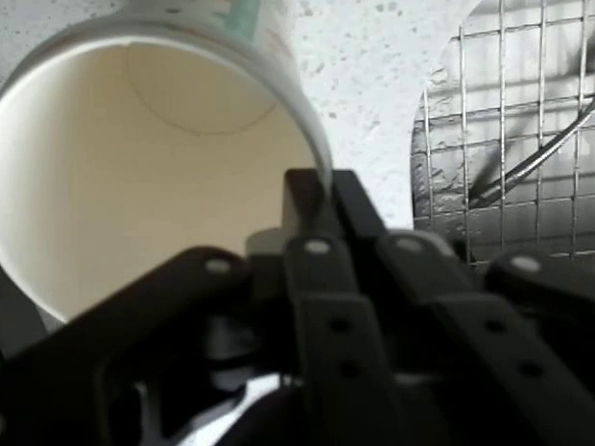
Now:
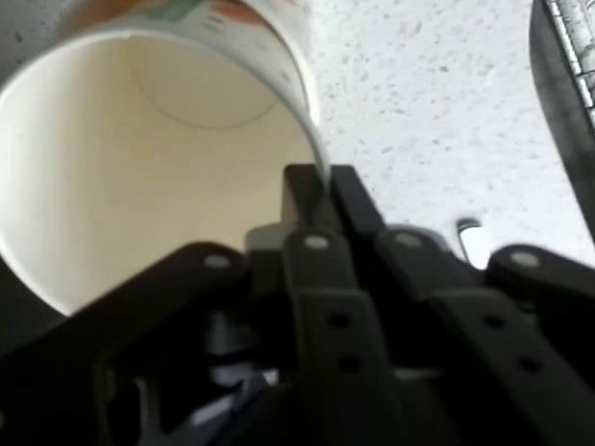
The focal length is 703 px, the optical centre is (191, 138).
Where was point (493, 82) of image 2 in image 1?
[374, 138]
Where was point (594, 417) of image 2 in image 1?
on the gripper
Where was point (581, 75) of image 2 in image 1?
hidden
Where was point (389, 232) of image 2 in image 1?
on the gripper
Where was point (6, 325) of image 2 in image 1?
out of view
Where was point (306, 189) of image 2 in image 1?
on the gripper
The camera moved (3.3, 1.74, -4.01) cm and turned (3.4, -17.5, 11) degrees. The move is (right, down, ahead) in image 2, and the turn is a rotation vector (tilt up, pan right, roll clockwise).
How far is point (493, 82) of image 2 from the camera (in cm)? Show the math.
In image 1: (374, 138)
Lens distortion: small
With the camera's turn undone = (374, 138) rotated by (-3.4, 17.5, -11) degrees = (631, 120)
Parallax in x = 631 - 493 = 138 px
Pixels from centre = 631 - 191 = 440 px
Depth = (focal length * move right - pixels from centre * move ahead) / parallax = (703 * 3.3 - 440 * (-4.01)) / 138 = (2319.9 - (-1764.4)) / 138 = 4084.3 / 138 = 29.6 cm
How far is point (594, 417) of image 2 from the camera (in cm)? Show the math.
In image 1: it moves with the camera, so can't triangulate
Estimated depth ~ 7.8 cm
